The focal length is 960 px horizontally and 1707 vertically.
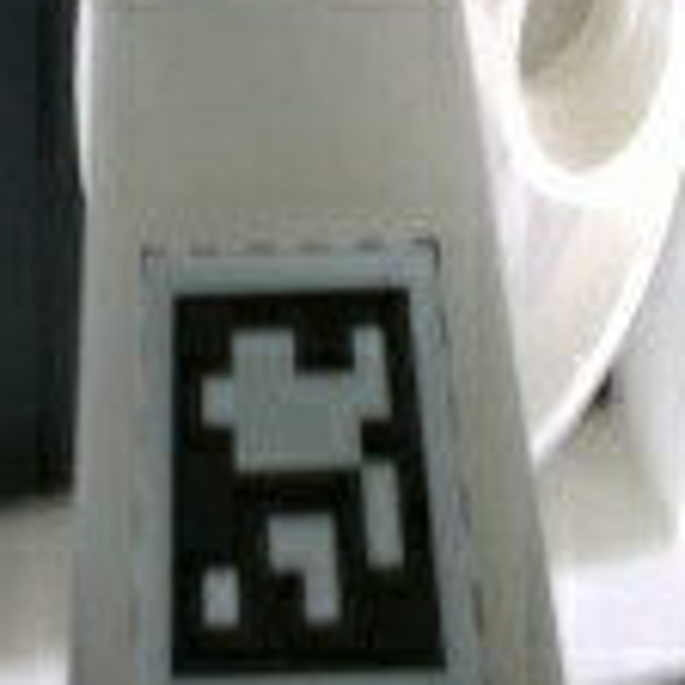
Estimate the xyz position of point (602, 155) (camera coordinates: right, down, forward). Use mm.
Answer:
(43, -18, 167)

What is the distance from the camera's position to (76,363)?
0.191m

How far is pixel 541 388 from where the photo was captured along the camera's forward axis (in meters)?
0.184

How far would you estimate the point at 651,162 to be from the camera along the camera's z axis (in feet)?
0.558

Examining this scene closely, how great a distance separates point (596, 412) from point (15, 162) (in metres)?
0.123

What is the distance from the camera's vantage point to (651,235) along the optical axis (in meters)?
0.176

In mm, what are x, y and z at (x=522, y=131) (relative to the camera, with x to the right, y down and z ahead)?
(32, -21, 174)

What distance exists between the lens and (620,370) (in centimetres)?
21.2

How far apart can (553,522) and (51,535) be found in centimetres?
9.9

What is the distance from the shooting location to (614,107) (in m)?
0.168

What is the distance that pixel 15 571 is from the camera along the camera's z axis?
0.182 m

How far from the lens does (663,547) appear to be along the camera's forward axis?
193 mm

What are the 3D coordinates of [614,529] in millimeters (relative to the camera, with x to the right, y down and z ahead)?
(52, 20, 192)

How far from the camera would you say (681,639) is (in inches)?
7.93
